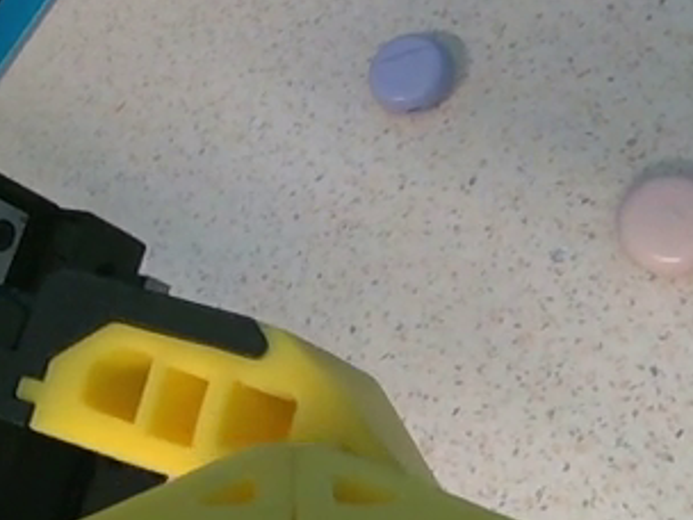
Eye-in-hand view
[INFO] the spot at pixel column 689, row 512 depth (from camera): 0.41 m
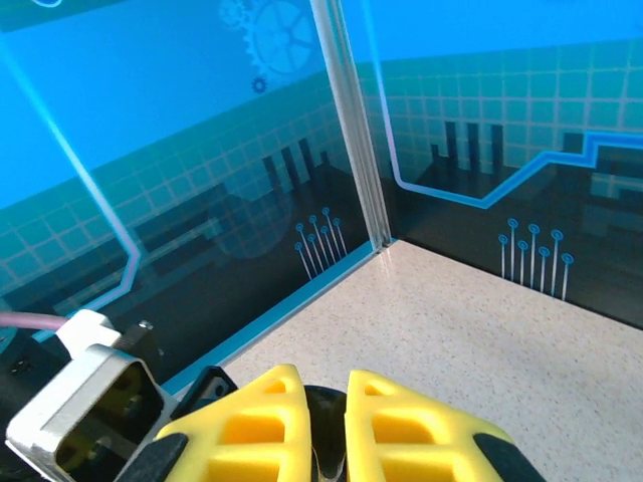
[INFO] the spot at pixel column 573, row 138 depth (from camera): 0.53 m
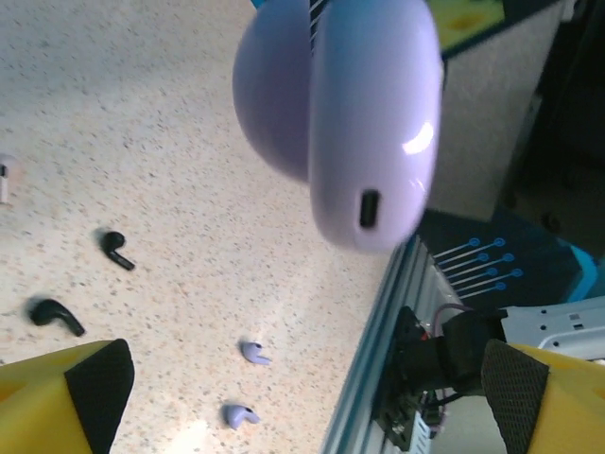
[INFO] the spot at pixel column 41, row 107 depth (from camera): 0.27 m
